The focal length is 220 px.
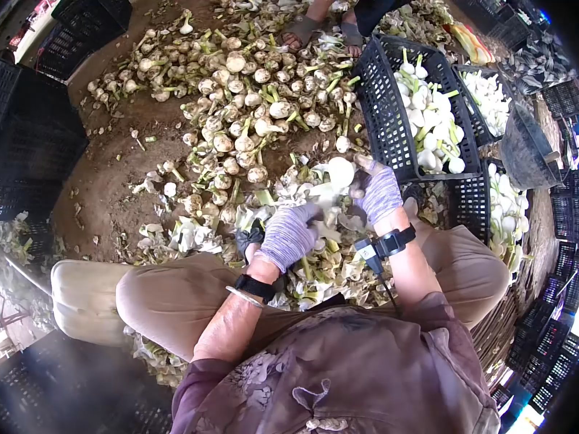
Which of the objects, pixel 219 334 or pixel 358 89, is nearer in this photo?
pixel 219 334

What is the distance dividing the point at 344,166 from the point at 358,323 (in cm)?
23.4

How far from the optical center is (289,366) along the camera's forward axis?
0.188 meters

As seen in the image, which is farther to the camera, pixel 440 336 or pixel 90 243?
pixel 90 243

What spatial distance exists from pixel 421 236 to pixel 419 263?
0.861 ft

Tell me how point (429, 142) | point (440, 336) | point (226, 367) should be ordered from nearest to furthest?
point (440, 336)
point (226, 367)
point (429, 142)

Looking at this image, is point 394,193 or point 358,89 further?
point 358,89

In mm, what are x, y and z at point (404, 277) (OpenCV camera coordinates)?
(184, 94, 309)

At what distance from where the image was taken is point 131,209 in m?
0.624

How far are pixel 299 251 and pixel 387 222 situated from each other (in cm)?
15.0

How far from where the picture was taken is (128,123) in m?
0.620

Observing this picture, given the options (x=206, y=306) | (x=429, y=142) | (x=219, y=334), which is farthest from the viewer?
(x=429, y=142)

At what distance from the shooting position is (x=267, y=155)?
0.663m

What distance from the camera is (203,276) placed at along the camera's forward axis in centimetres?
34.9

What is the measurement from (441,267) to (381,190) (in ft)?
0.901

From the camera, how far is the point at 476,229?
564 mm

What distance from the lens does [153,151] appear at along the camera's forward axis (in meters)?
0.627

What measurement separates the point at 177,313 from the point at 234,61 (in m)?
0.646

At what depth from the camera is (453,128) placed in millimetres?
491

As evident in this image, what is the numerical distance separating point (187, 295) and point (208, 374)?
122 millimetres

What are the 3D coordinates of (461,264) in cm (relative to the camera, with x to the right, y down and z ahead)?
(35.9, 9.7, 34.9)

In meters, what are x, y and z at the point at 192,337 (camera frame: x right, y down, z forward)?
(-0.146, 0.187, 0.282)

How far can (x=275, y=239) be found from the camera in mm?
314
